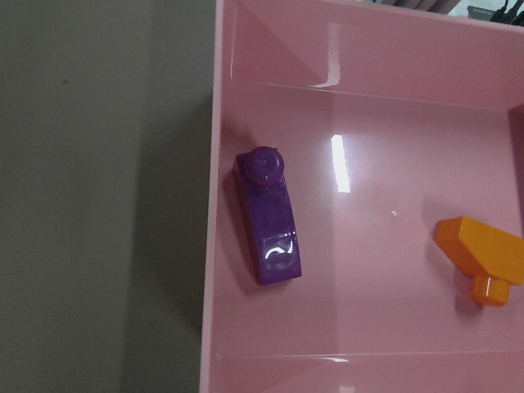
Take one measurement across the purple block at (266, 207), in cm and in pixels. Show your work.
Real size: about 9.7 cm
Edge pixels: (255, 149), (281, 281)
Apparent size = sqrt((281 - 255)^2 + (281 - 149)^2) = 135 px
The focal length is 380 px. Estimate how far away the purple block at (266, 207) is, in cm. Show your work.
Distance = focal length * real size / apparent size = 380 * 9.7 / 135 = 27.3 cm
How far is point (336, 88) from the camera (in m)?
0.335
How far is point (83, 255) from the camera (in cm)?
27.7
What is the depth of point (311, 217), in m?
0.313
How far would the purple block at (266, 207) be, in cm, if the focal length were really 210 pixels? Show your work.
Distance = focal length * real size / apparent size = 210 * 9.7 / 135 = 15.1 cm
